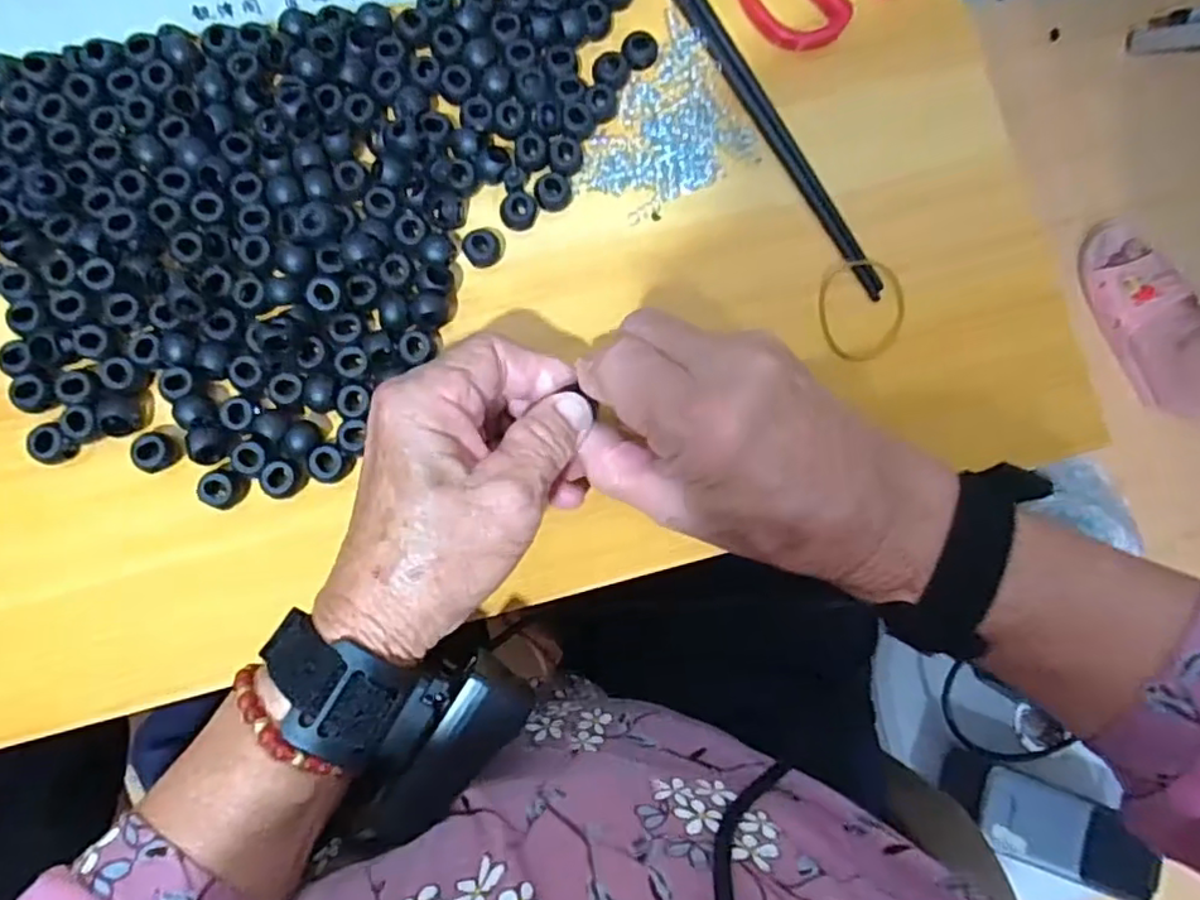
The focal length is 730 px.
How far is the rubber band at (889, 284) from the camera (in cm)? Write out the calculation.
Endpoints: (862, 259), (862, 362)
Physical size ≈ 5.0 cm
Apparent size = 362 - 259 = 103 px
Distance from the camera = focal length · physical size / apparent size = 730 · 5.0 / 103 = 35.4 cm
